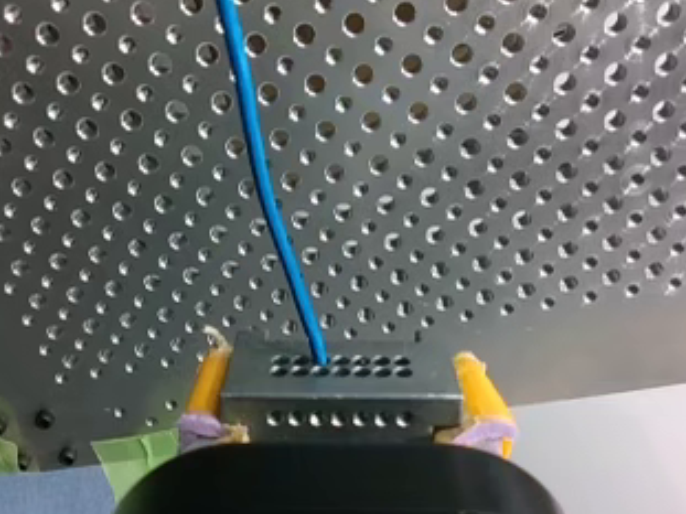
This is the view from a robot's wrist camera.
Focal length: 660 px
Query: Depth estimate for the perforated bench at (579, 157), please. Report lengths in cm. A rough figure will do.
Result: Approx. 29 cm.
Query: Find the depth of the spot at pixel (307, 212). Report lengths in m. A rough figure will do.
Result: Approx. 0.31 m.
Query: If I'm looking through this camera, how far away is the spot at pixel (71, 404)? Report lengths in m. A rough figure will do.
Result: Approx. 0.37 m.
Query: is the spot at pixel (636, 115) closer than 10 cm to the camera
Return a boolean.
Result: False
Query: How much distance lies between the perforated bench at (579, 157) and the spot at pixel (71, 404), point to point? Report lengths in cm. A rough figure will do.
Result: Approx. 29 cm.
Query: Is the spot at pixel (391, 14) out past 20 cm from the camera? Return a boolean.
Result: True
